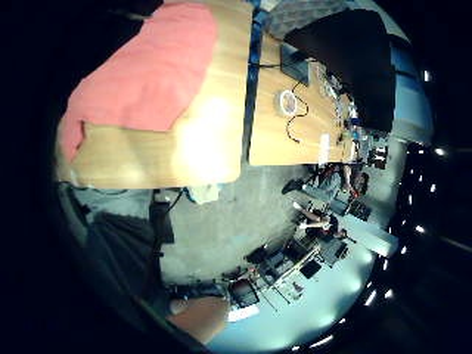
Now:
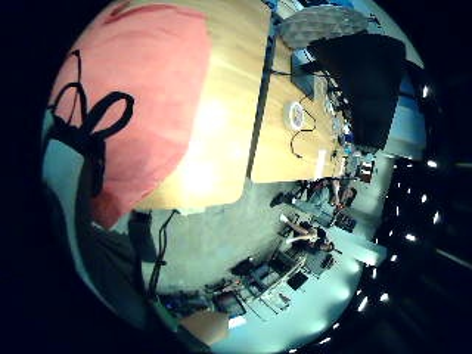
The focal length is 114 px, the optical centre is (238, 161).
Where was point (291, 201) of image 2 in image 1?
[301, 187]
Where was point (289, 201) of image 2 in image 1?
[300, 187]
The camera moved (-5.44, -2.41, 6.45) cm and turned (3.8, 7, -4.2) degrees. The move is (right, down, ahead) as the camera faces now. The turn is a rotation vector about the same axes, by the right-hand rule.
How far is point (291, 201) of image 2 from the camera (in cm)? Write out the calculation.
Same point in image 1: (301, 187)
Lens distortion: too large to triangulate
Depth ≈ 138.4 cm
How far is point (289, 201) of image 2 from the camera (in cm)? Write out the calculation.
Same point in image 1: (300, 187)
Lens distortion: too large to triangulate
Depth ≈ 140.0 cm
